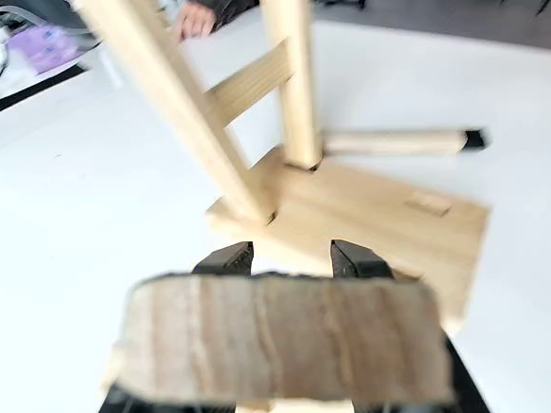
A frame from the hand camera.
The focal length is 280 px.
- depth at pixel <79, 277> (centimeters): 28.7
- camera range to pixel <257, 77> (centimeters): 23.2
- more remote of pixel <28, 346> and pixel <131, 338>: pixel <28, 346>
